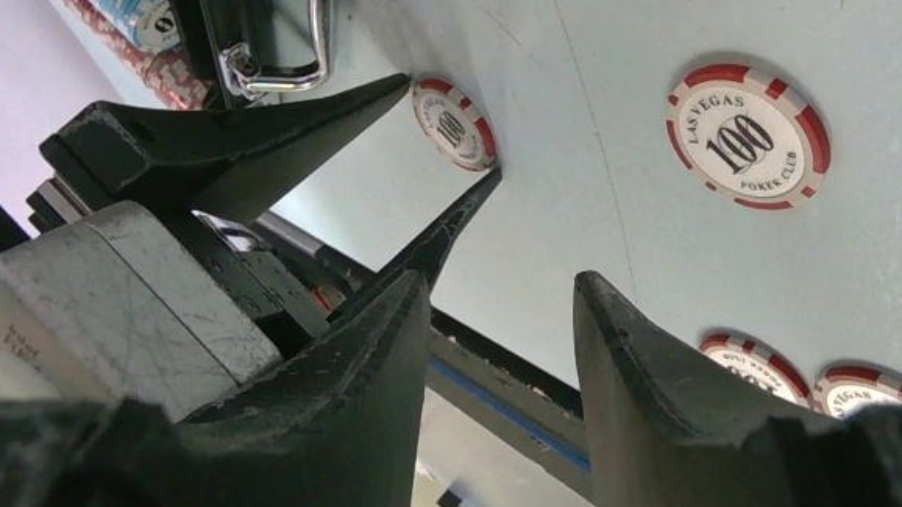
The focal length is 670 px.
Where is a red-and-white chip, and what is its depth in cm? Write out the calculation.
Position in the image: (746, 130)
Edges: (685, 78), (813, 195)
Apparent span = sqrt((813 - 685)^2 + (195 - 78)^2) = 173 px
Physical span ≈ 4.0 cm
Distance = focal length * physical span / apparent span = 670 * 4.0 / 173 = 15.5 cm
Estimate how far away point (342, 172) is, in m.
0.378
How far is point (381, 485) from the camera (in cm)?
9.1
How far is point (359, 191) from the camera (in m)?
0.376
